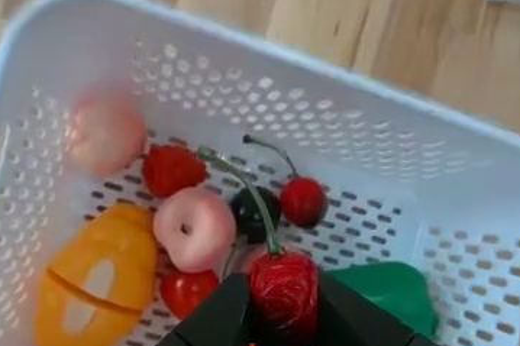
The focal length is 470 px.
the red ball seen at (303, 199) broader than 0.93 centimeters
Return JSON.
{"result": true}
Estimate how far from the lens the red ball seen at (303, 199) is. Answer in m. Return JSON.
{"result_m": 0.207}
